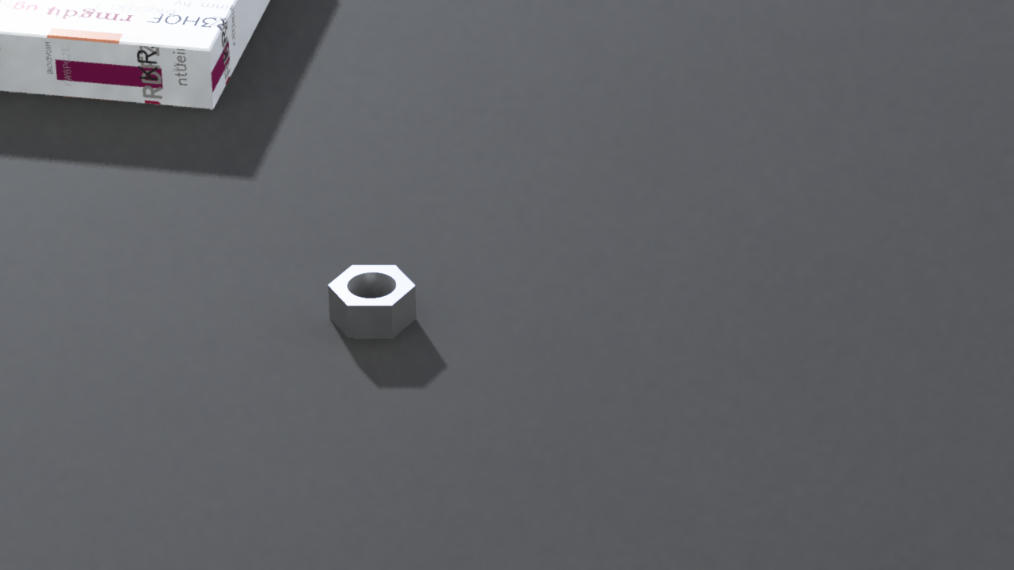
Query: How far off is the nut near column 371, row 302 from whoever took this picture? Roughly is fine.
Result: around 1.3m
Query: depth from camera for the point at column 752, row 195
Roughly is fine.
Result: around 1.3m
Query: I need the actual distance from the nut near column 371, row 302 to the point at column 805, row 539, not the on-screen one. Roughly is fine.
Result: around 0.2m
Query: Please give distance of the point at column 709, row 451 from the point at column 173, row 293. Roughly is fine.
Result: around 0.2m
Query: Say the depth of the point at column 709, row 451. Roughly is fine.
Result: around 1.2m
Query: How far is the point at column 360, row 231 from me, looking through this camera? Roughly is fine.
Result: around 1.3m
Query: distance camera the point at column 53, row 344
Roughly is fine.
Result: around 1.3m
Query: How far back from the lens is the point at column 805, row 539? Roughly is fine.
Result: around 1.2m
